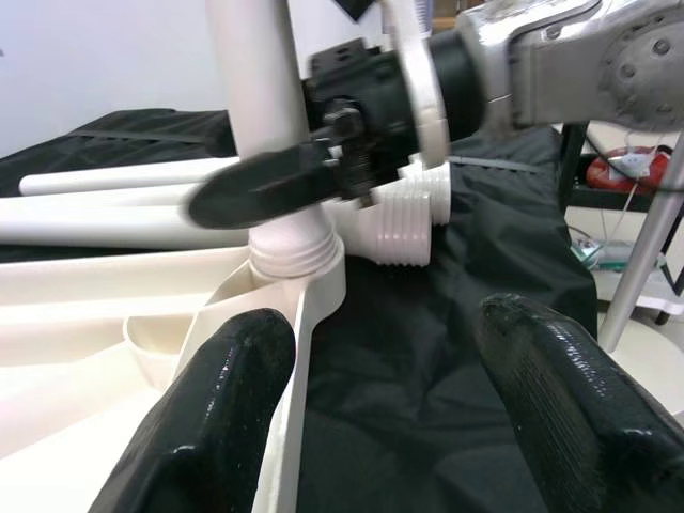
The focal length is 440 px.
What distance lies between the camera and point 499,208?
345 millimetres

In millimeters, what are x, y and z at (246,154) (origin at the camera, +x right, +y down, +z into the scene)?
(-48, -48, 204)

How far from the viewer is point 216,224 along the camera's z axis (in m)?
0.20

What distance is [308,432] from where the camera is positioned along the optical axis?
19.1 centimetres

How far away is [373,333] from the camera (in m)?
0.24

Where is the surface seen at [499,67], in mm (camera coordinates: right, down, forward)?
(62, -76, 176)

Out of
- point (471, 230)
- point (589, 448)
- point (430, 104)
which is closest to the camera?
point (589, 448)

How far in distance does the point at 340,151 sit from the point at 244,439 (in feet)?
0.43

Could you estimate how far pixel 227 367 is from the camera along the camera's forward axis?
0.236 feet

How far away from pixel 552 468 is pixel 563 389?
14 millimetres

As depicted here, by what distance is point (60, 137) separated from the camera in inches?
24.69

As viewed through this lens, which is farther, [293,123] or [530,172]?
[530,172]

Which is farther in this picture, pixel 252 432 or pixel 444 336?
pixel 444 336

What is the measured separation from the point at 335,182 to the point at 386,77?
0.05m

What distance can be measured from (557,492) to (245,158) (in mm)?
179

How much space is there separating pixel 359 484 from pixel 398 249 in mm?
148

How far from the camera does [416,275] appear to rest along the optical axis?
0.28m

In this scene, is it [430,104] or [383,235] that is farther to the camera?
[383,235]

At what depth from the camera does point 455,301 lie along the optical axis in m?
0.26

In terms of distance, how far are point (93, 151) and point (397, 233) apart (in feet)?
1.65

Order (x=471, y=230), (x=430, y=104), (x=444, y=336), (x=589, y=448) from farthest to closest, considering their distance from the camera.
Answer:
(x=471, y=230), (x=444, y=336), (x=430, y=104), (x=589, y=448)

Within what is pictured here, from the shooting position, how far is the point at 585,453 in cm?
6.1

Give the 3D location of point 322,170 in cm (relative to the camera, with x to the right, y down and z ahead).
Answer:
(-1.1, -3.5, 18.2)
